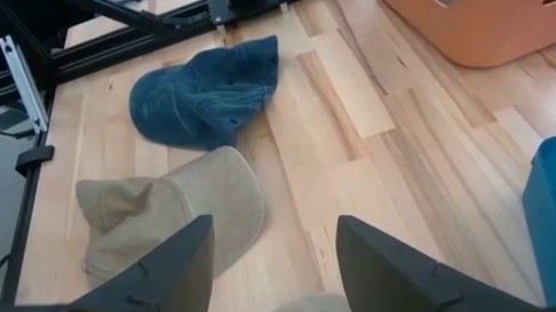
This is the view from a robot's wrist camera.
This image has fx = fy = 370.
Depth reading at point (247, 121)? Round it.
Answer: 47 centimeters, roughly.
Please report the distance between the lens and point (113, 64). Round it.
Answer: Close to 62 centimeters.
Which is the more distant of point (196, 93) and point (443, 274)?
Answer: Point (196, 93) sits farther back.
